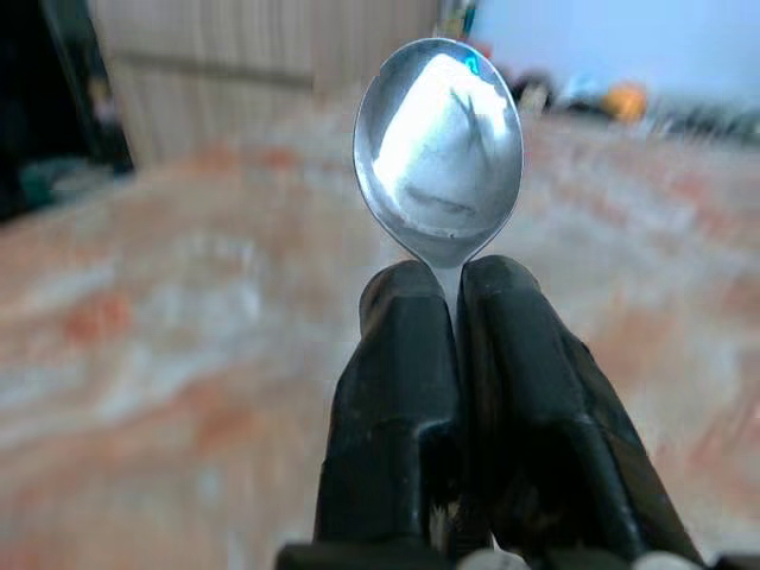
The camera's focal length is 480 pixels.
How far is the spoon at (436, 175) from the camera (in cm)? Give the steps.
Real span ≈ 4.1 cm
Edge pixels: (354, 136), (510, 211)
Span in the image = √((510 - 354)² + (211 - 136)²) = 173 px
Depth = focal length · real span / span in the image = 480 · 4.1 / 173 = 11.4 cm
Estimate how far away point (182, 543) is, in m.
0.193
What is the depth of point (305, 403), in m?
0.254
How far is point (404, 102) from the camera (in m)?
0.112
